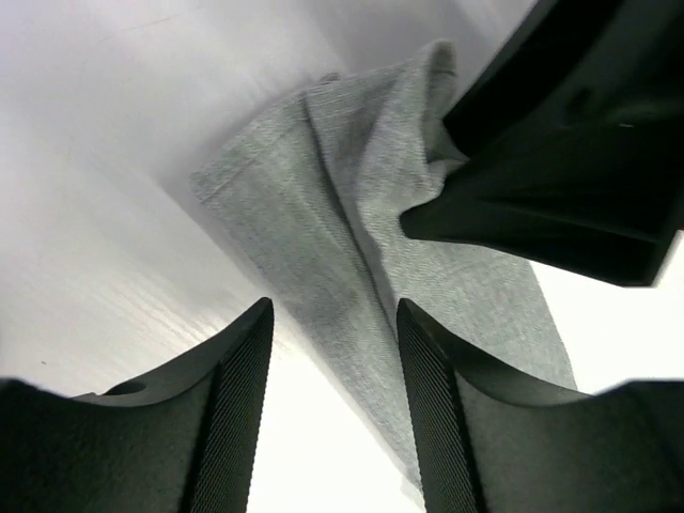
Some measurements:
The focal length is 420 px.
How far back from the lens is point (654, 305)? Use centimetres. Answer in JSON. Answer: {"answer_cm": 24.7}
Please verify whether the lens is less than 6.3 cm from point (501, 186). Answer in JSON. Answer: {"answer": false}
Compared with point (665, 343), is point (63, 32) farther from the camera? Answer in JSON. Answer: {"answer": false}
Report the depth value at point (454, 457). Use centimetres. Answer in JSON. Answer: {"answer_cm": 8.2}
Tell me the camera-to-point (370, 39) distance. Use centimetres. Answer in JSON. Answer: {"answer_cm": 16.2}
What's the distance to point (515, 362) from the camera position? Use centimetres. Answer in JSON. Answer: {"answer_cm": 20.0}
